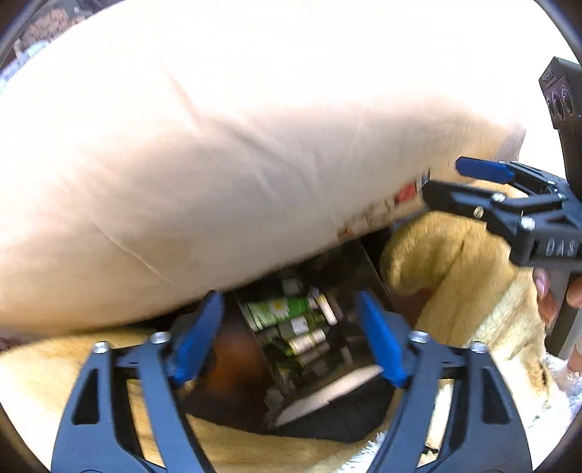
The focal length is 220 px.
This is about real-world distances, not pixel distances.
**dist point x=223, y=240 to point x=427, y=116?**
~16.7 cm

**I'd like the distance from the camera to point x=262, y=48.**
~6.9 cm

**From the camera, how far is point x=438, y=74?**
~10.5 cm

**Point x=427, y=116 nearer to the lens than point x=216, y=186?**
no

